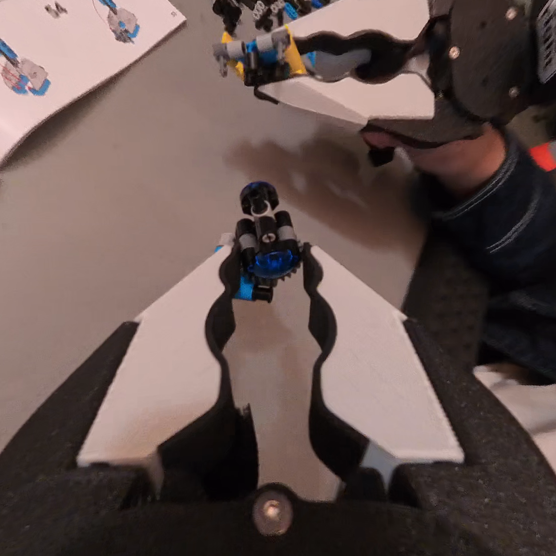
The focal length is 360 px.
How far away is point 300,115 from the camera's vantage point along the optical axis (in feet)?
1.040

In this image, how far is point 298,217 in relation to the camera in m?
0.285

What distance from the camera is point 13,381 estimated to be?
0.159 m

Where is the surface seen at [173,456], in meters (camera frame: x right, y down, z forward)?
(-0.019, 0.032, 0.064)

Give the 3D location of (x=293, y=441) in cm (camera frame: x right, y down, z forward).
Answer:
(1.0, 10.7, 23.3)

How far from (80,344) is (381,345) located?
0.507 feet

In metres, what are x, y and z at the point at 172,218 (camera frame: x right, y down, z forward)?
(-0.066, -0.037, 0.224)

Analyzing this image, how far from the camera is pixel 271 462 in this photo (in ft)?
0.724

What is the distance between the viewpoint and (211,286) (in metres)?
0.107

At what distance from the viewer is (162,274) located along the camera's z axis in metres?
0.211

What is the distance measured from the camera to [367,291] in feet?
0.346

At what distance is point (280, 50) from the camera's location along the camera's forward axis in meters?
0.176

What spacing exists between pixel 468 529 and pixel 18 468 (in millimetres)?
73

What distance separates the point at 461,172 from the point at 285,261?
23.0 cm

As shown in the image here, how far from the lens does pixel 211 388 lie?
0.075m
